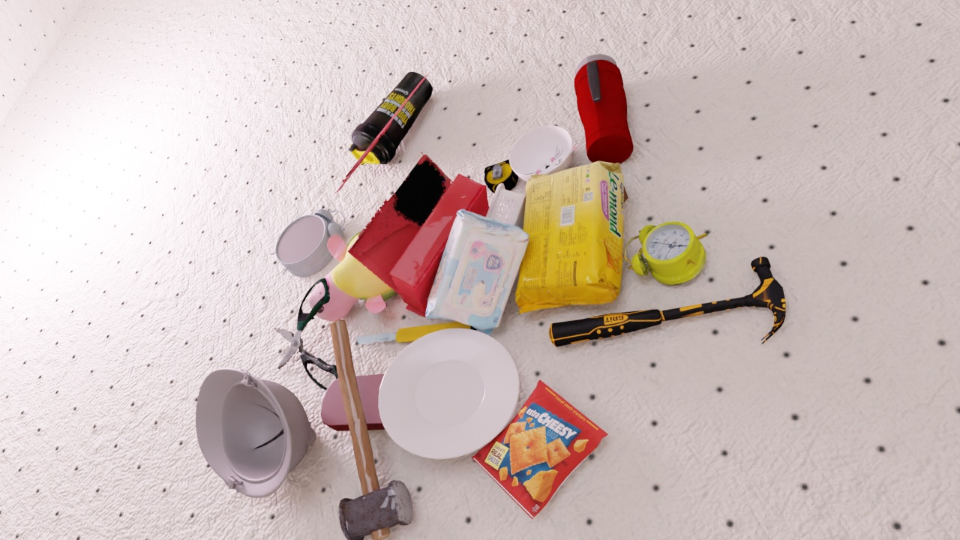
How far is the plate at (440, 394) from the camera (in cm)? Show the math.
Edge pixels: (378, 394), (519, 394)
Real span parallel to the image plane ≈ 20.5 cm
Span in the image = 519 − 378 = 141 px
Focal length ≈ 690 px
Distance from the camera = focal length × real span / span in the image = 690 × 20.5 / 141 = 100.3 cm
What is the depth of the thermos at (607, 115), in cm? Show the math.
Edge pixels: (594, 54), (612, 162)
Real span parallel to the image plane ≈ 18.7 cm
Span in the image = √((612 − 594)² + (162 − 54)²) = 109 px
Distance from the camera = focal length × real span / span in the image = 690 × 18.7 / 109 = 118.4 cm
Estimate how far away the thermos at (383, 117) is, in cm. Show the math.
Edge pixels: (429, 81), (357, 158)
Real span parallel to the image plane ≈ 21.7 cm
Span in the image = √((429 − 357)² + (158 − 81)²) = 105 px
Distance from the camera = focal length × real span / span in the image = 690 × 21.7 / 105 = 142.6 cm
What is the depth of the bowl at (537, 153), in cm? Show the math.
Edge pixels: (509, 161), (573, 141)
Real span parallel to the image plane ≈ 11.6 cm
Span in the image = √((573 − 509)² + (161 − 141)²) = 67 px
Distance from the camera = focal length × real span / span in the image = 690 × 11.6 / 67 = 119.5 cm
